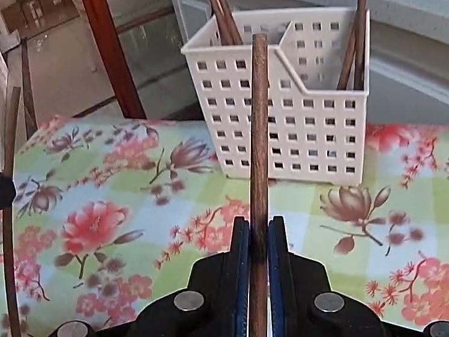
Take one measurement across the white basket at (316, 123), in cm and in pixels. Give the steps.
Actual span ≈ 14.1 cm
Edge pixels: (197, 92), (367, 96)
Span in the image = √((367 - 197)² + (96 - 92)²) = 170 px
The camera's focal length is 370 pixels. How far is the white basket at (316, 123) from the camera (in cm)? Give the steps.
Distance = focal length · actual span / span in the image = 370 · 14.1 / 170 = 30.7 cm
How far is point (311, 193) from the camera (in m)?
0.343
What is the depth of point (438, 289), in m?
0.240
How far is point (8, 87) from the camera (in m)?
2.787
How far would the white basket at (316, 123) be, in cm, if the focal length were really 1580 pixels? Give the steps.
Distance = focal length · actual span / span in the image = 1580 · 14.1 / 170 = 131.0 cm
